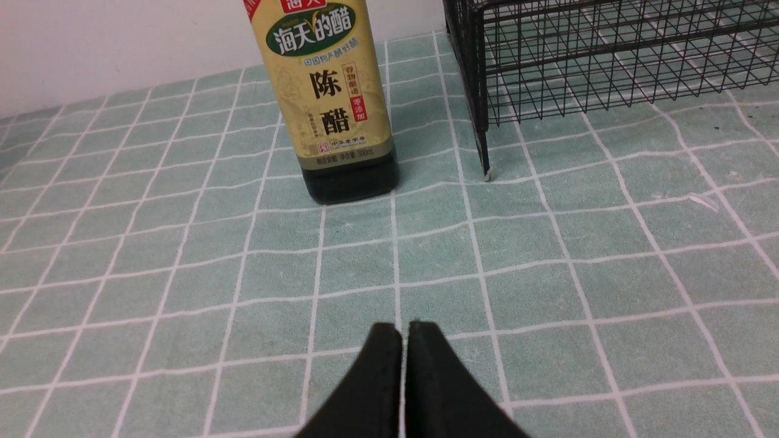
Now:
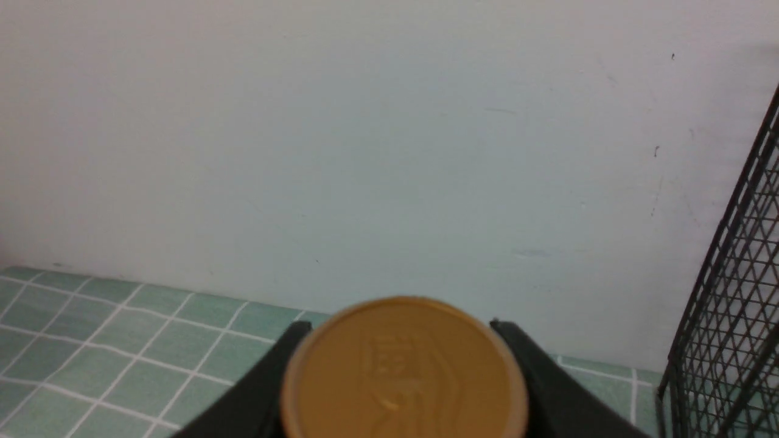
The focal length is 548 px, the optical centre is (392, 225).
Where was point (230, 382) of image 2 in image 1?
[163, 119]
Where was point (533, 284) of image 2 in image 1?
out of view
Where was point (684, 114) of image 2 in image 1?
out of view
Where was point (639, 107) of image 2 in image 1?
out of view
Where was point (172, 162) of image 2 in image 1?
out of view
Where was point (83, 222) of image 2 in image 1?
out of view
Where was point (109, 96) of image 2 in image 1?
out of view
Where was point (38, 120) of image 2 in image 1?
out of view
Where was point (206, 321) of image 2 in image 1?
[128, 102]
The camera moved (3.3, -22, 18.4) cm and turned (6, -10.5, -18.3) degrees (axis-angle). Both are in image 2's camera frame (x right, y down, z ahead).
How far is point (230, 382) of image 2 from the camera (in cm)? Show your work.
Match in image 1: (163, 119)
Lens distortion: small
Without the rotation = (163, 119) rotated by (-6, 10.5, 18.3) degrees = (308, 134)
Shift in y = 134 − 382 = -248 px
Pixels from centre = 134 − 225 = -91 px
Depth = (focal length × move down − pixels from centre × move ahead) / shift = (548 × (-22) − (-91) × 18.4) / (-248) = (-12056 − (-1674.4)) / (-248) = -10381.6 / (-248) = 41.9 cm
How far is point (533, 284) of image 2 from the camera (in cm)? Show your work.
Match in image 1: out of view, so can't triangulate
Estimated depth ≈ 38.0 cm
